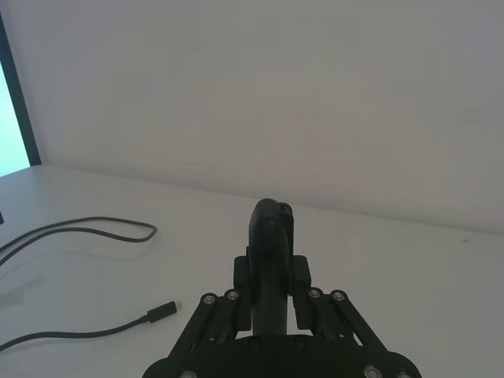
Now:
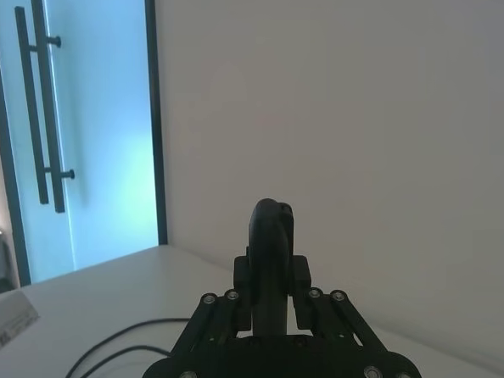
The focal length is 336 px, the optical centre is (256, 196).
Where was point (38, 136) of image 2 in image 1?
out of view
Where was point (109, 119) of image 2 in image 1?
out of view
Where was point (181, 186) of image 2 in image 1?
[46, 98]
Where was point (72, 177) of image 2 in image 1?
out of view
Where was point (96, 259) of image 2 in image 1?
out of view
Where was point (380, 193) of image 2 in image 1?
[249, 84]
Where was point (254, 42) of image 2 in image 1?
out of view
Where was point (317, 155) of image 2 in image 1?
[190, 52]
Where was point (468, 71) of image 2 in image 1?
out of view
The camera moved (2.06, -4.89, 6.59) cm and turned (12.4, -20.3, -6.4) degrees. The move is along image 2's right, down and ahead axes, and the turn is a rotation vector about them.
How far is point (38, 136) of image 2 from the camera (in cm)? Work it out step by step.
Same point in image 1: out of view, so can't triangulate
Estimated depth ≈ 135.3 cm
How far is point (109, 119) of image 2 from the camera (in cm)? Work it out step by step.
Same point in image 1: out of view, so can't triangulate
Estimated depth ≈ 104.2 cm
